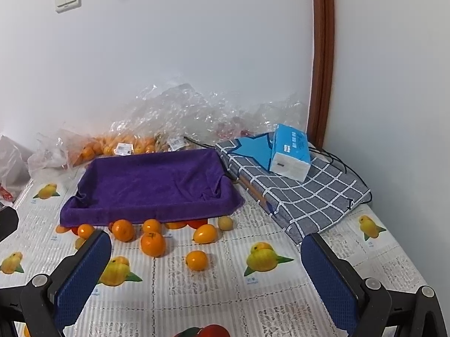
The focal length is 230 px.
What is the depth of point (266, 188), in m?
0.431
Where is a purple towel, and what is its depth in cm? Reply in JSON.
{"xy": [171, 185], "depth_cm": 51.4}
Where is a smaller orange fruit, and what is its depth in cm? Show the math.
Location: (196, 259)
Edge pixels: (185, 260), (208, 260)
Size in the image = 208 - 185 = 23 px
Actual size: about 3.4 cm
Depth = focal length * actual size / size in the image = 230 * 3.4 / 23 = 34.0 cm
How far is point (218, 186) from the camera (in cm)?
47.6
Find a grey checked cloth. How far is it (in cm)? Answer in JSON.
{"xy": [309, 206], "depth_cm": 41.1}
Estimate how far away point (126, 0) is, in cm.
50.5
